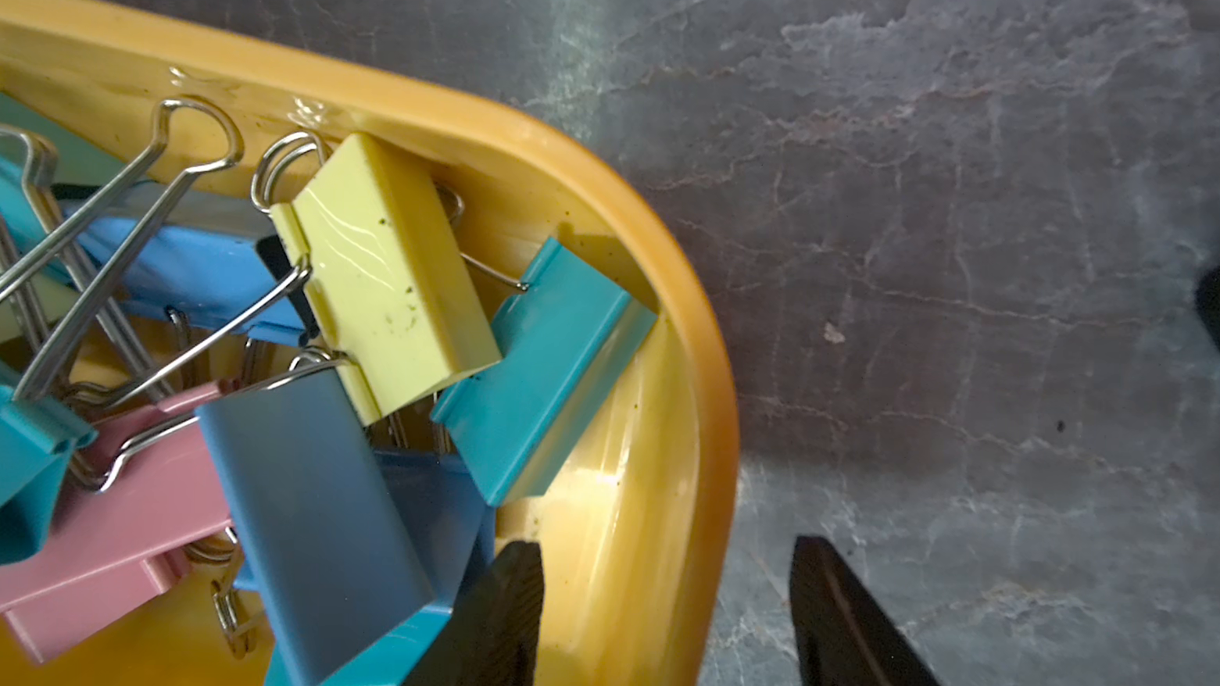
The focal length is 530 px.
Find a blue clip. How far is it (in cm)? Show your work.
Location: (572, 329)
Edge pixels: (472, 474), (605, 277)
Span in pixels = √((605 − 472)² + (474 − 277)²) = 238 px
True span ≈ 4.9 cm
Depth = focal length × true span ÷ span in pixels = 530 × 4.9 ÷ 238 = 10.9 cm
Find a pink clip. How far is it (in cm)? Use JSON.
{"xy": [109, 560], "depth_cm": 11.4}
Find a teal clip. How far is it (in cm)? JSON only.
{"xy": [447, 518], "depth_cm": 12.3}
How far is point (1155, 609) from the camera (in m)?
0.142
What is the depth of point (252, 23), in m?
0.142
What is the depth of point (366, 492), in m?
0.109
